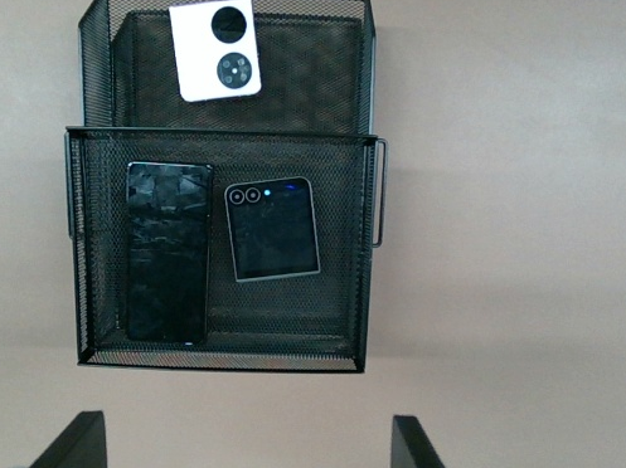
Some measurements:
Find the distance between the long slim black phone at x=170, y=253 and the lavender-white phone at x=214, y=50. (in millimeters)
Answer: 187 millimeters.
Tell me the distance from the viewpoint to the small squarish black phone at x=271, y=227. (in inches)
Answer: 15.9 inches.
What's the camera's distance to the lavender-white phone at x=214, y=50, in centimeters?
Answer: 43.7 centimeters.
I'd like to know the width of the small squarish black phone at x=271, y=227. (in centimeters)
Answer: 7.1 centimeters.
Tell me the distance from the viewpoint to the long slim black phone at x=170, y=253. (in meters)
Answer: 0.410 meters.
